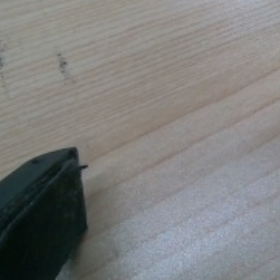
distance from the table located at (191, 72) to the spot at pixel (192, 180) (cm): 4
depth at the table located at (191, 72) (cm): 12
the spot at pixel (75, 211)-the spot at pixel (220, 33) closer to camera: spot at pixel (75, 211)
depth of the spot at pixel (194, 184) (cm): 10
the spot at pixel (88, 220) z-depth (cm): 10
